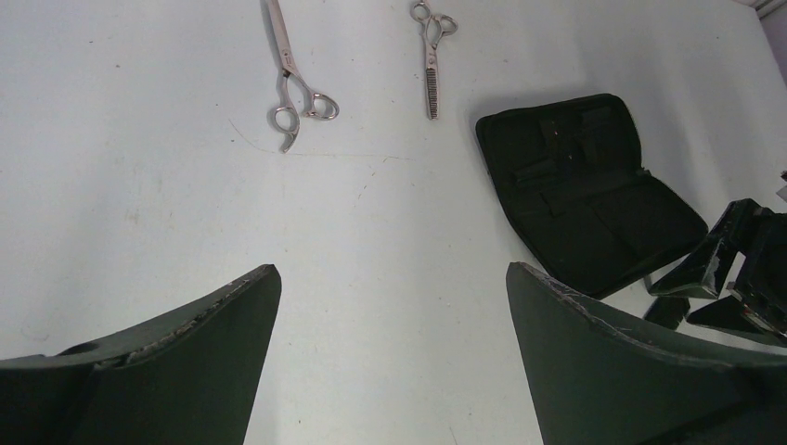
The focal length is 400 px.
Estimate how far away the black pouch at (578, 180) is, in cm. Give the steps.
Physical span ≈ 20.5 cm
Edge pixels: (530, 108), (643, 275)
Span in the image = √((643 − 530)² + (275 − 108)²) = 202 px
Depth = focal length × physical span ÷ span in the image = 400 × 20.5 ÷ 202 = 40.6 cm
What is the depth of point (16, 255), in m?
0.260
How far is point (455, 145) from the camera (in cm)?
40.6
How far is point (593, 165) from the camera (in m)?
0.449
